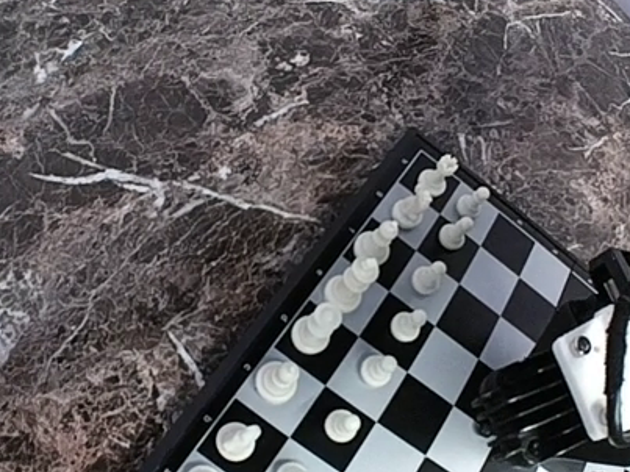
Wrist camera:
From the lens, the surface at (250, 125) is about 32.9 centimetres away.
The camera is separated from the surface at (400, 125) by 36.0 centimetres.
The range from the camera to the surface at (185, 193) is 30.0 centimetres.
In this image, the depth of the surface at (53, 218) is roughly 27.3 centimetres.
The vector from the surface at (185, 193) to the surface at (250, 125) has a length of 6.3 centimetres.
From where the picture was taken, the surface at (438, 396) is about 26.8 centimetres away.
